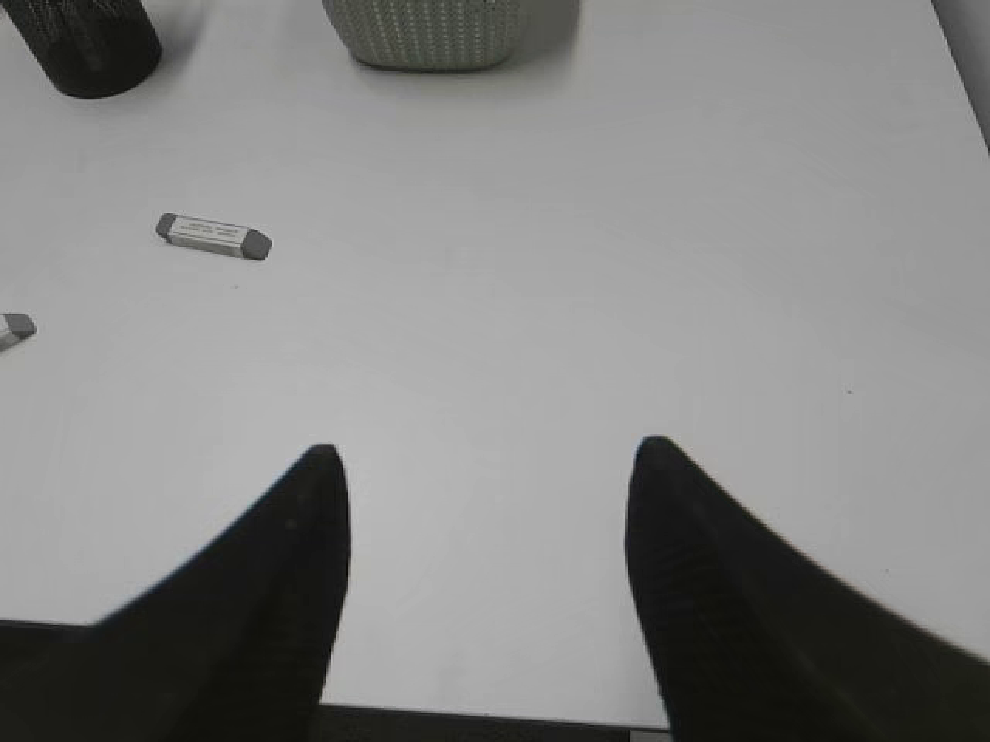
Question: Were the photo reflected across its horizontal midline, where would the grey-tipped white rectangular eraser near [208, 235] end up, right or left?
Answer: Left.

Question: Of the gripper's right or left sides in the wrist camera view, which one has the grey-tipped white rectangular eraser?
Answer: Left.

